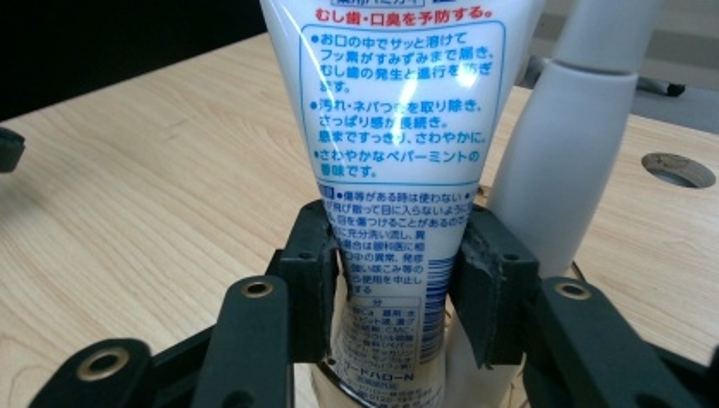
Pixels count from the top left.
* **further back: the spot at (468, 195) or the spot at (147, 255):** The spot at (147, 255).
* **camera distance the spot at (43, 305) minus the tube @ (399, 154):** 13 centimetres.
* **distance camera to the spot at (482, 14):** 7 centimetres.
* **real distance the tube @ (399, 154) to the spot at (468, 195):** 2 centimetres.
* **nearest pick (the spot at (276, 102), the spot at (387, 221)):** The spot at (387, 221).
* **distance the spot at (276, 102) to the spot at (465, 202):** 35 centimetres.
* **real distance the spot at (482, 14) to the spot at (387, 221):** 4 centimetres.
